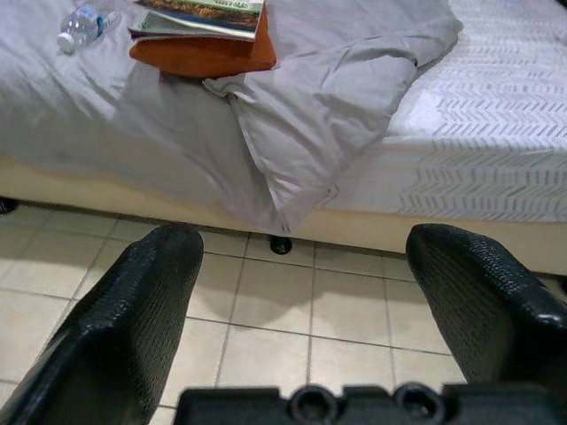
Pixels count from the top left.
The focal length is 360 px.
Between the spot at pixel [44, 39] and the orange cushion located at [203, 56], the one that comes first in depth is the orange cushion located at [203, 56].
In the real scene, the spot at pixel [85, 227] and the orange cushion located at [203, 56] are separated by 63.7cm, point to point.
The distance between the lens and the spot at pixel [158, 282] is 7.1cm.
The distance between the lens and the spot at pixel [260, 144] is 59.9cm.
Between the spot at pixel [85, 227] and the spot at pixel [537, 148], the one closer to the camera is the spot at pixel [537, 148].
Weighing the spot at pixel [340, 343] against the spot at pixel [248, 164] for camera distance, the nearer is the spot at pixel [248, 164].
The spot at pixel [248, 164] and the spot at pixel [537, 148] are 50.6cm apart.
